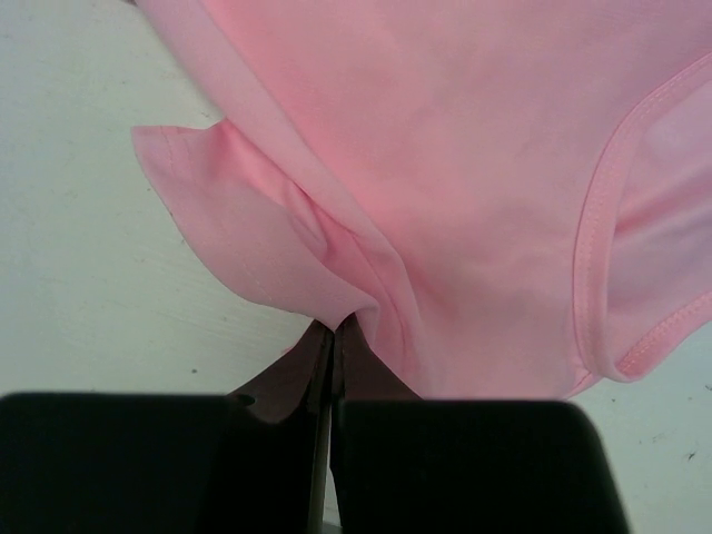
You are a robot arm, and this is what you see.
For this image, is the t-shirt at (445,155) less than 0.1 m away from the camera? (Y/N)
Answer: N.
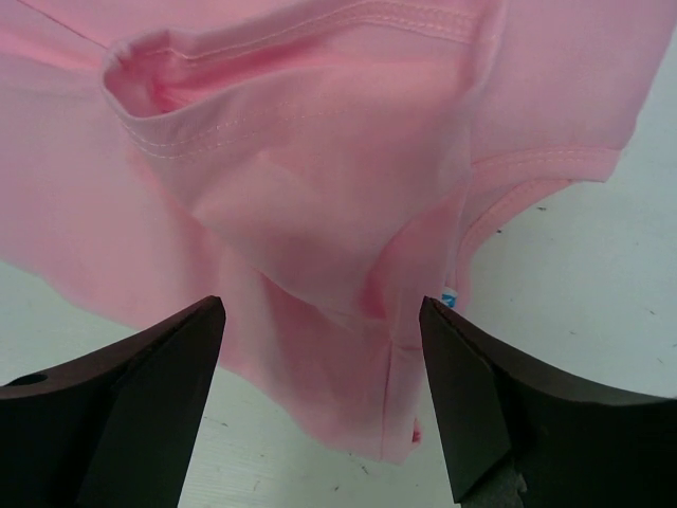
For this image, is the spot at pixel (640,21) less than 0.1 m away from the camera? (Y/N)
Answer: N.
